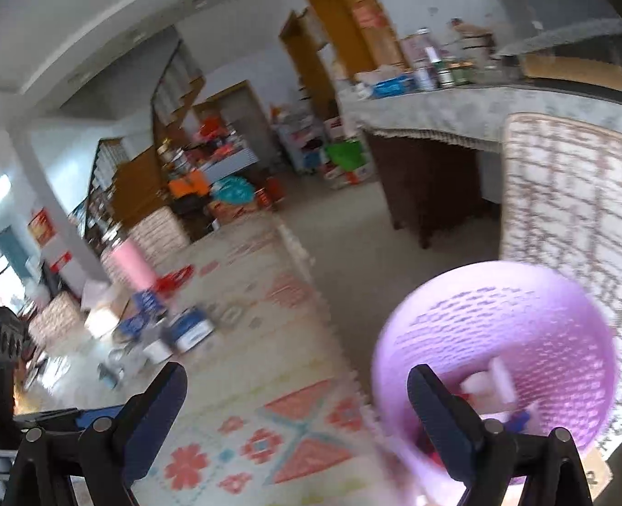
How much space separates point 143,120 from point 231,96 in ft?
5.55

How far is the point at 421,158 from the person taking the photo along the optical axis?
4.354 ft

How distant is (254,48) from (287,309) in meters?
5.14

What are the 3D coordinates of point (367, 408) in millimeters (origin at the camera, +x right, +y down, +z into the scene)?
(47, 124, 198)

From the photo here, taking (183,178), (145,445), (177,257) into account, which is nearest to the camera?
(145,445)

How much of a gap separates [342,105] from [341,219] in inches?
40.09

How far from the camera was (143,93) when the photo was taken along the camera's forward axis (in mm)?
3869

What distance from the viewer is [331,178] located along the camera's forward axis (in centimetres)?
307.2

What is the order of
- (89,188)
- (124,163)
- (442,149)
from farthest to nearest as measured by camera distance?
(124,163)
(89,188)
(442,149)

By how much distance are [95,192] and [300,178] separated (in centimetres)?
316.7

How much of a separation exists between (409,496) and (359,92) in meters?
1.73

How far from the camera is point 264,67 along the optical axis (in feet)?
13.32

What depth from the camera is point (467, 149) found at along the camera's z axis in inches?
53.64

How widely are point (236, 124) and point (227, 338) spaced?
489.1 cm

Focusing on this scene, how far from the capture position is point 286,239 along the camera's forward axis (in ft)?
1.69

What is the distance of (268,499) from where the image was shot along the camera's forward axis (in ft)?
0.47

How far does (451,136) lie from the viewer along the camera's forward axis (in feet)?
2.79

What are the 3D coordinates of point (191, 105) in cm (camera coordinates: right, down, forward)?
(-203.8, -267.2, 415.4)

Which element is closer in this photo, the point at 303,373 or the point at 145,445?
the point at 145,445

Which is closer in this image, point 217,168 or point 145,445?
point 145,445

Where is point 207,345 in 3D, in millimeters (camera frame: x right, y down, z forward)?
(-137, 120, 339)

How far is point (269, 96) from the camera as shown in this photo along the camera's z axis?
14.201ft

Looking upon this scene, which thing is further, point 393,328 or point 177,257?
point 177,257
